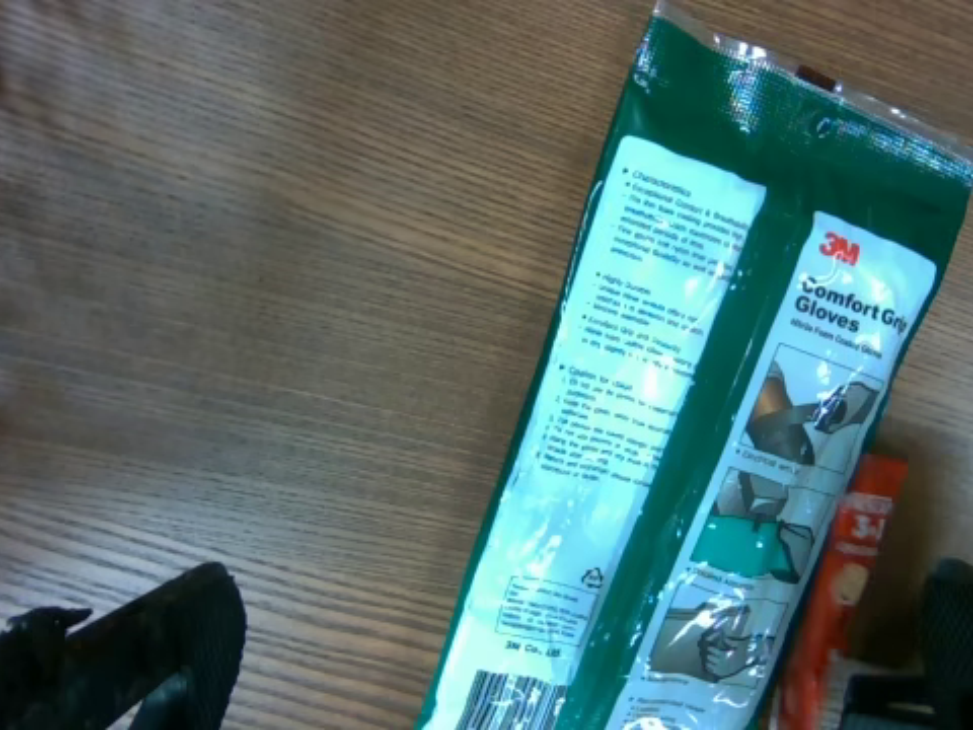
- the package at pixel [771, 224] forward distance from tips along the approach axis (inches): 6.0
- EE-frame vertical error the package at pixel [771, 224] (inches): up: 0.7
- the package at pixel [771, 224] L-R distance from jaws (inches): right: 2.5
